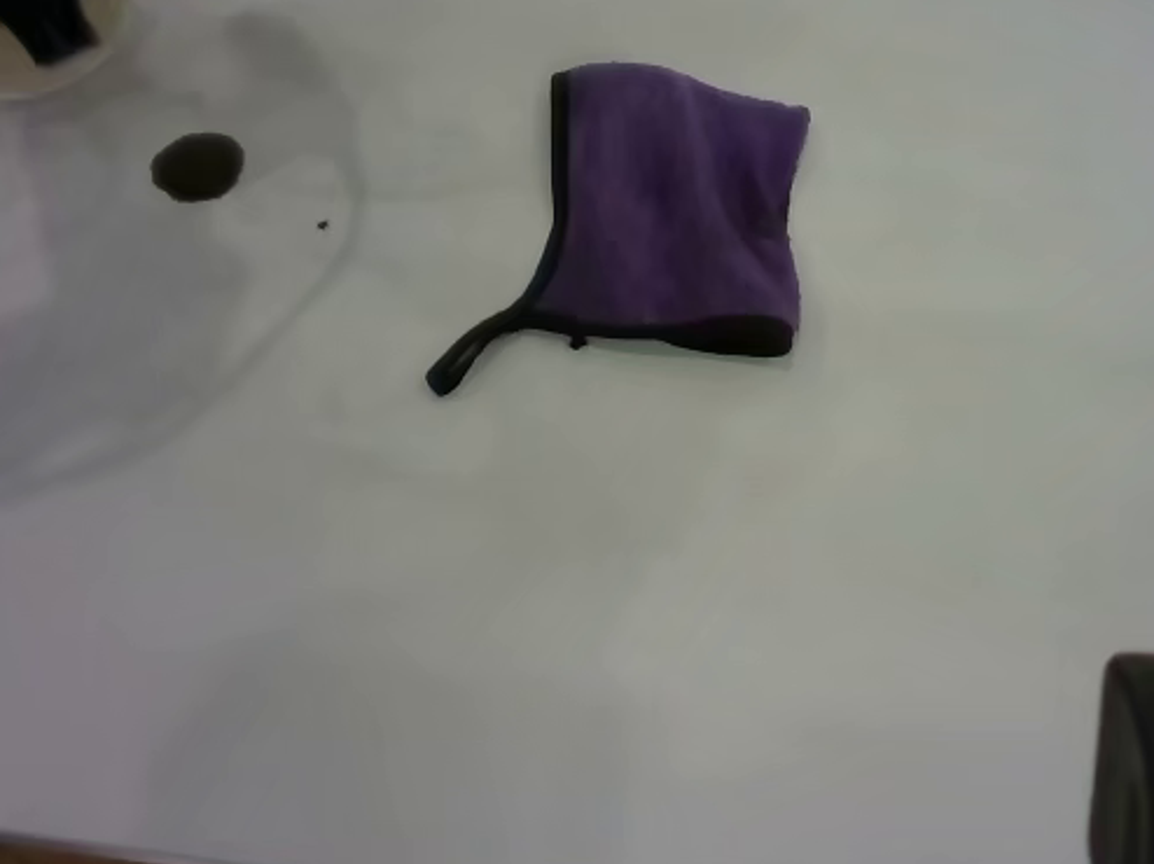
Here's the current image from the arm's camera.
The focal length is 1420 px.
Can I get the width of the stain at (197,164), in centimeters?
3.6 centimeters
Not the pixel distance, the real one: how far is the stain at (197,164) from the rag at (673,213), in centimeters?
19.8 centimeters
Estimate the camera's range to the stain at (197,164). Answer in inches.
23.1 inches
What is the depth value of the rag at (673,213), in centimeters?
56.9 centimeters
